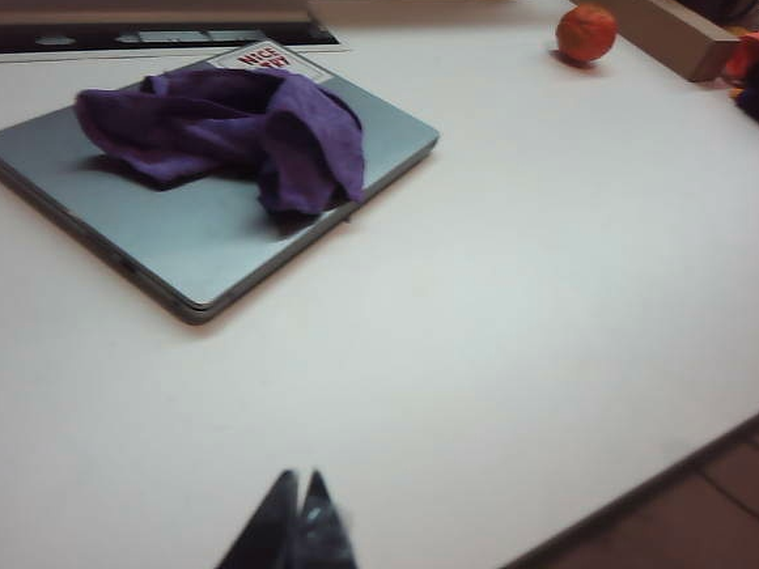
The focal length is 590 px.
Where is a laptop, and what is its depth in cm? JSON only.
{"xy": [196, 242], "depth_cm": 40.6}
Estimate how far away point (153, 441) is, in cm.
32.1
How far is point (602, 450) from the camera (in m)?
0.379
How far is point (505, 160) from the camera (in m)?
0.613
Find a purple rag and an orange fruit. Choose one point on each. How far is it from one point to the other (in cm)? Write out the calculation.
Purple rag: at (190, 123), depth ≈ 45.1 cm
Orange fruit: at (586, 33), depth ≈ 79.9 cm
Gap across the image ≈ 47.5 cm
Depth gap = 79.9 - 45.1 = 34.8 cm
Straight-line distance = √(gap across the image² + depth gap²) = √(47.5² + 34.8²) = 58.9 cm
